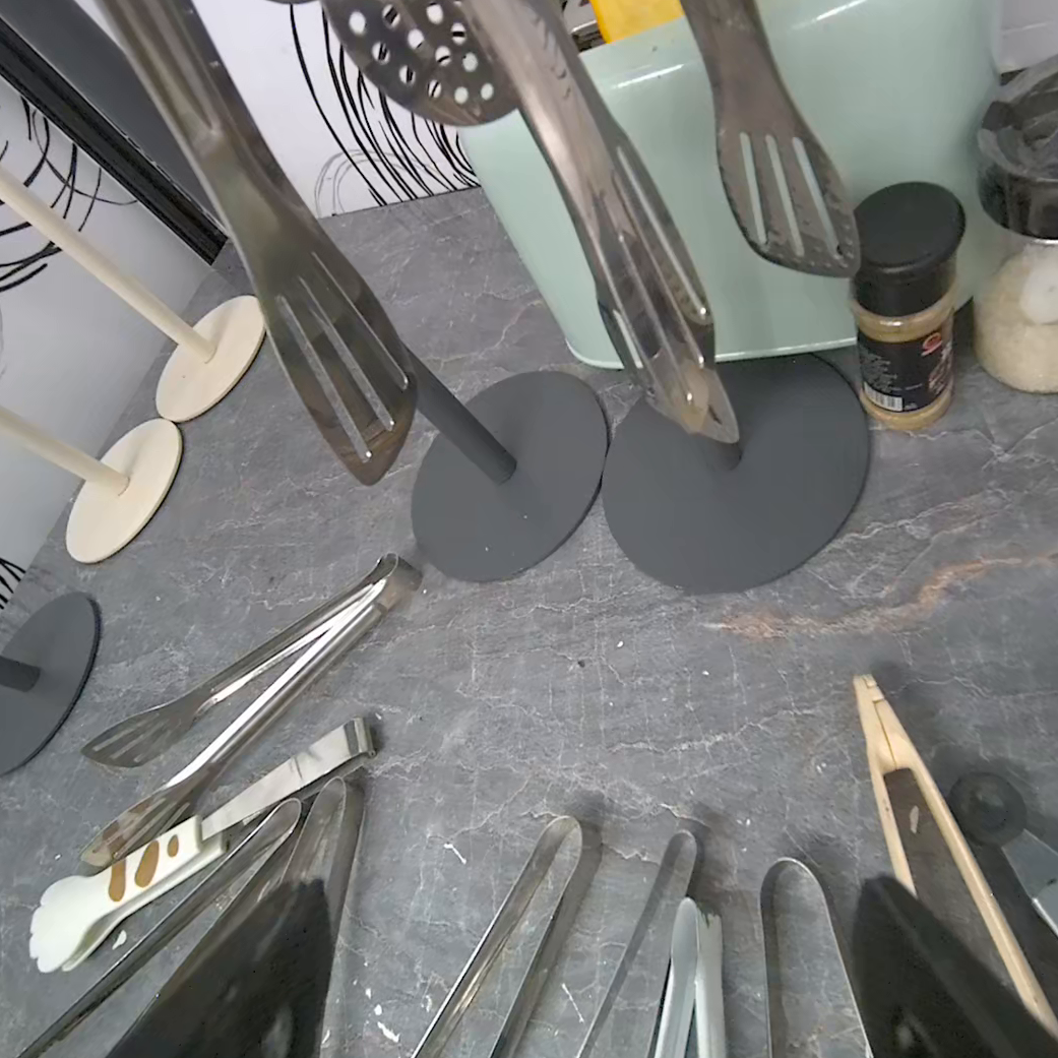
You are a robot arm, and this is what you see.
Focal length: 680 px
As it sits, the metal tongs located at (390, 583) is 29 mm tall.
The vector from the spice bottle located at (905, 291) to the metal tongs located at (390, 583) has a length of 306 mm.
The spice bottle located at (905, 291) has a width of 38 mm.
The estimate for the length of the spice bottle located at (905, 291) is 104 mm.
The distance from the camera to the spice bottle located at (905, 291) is 249 mm.
